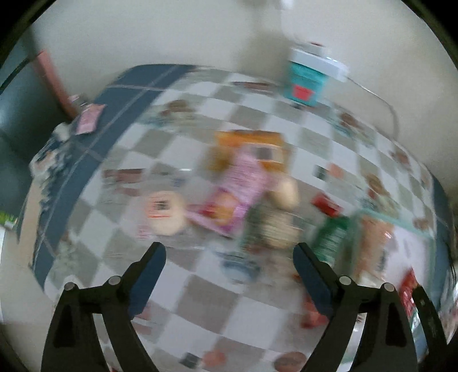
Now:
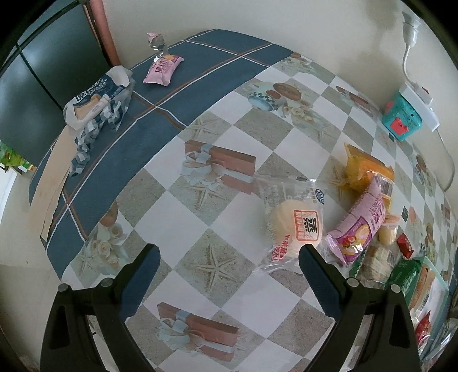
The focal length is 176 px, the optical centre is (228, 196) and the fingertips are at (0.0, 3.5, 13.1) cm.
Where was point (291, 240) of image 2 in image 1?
[148, 219]
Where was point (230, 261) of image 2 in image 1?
[131, 247]
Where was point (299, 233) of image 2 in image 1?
[150, 212]
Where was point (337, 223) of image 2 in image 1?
[207, 199]
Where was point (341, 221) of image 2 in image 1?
[211, 197]
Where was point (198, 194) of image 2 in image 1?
[110, 205]
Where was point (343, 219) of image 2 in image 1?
[213, 194]
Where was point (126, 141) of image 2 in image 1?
[70, 181]
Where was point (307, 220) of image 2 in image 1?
[158, 202]
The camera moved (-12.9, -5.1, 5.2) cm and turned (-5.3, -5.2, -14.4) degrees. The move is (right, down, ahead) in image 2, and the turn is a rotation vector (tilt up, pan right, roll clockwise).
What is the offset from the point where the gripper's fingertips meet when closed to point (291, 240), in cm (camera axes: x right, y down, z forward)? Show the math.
In image 1: (148, 219)
Lens distortion: too large to triangulate
Depth ≈ 13.7 cm
Right of the camera ≈ 5.2 cm
Down from the camera ≈ 3.6 cm
From the fingertips = (right, down, depth) - fingertips = (5.2, 3.6, 13.7) - (0.0, 3.5, 13.1) = (5.2, 0.1, 0.6) cm
Between the fingers? no
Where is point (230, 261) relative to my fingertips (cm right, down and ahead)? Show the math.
In image 1: (131, 247)
Lens distortion: too large to triangulate
Depth ≈ 17.6 cm
Right of the camera ≈ 0.2 cm
Down from the camera ≈ 6.8 cm
From the fingertips = (right, down, depth) - fingertips = (0.2, 6.8, 17.6) - (0.0, 3.5, 13.1) = (0.2, 3.3, 4.5) cm
Between the fingers? no
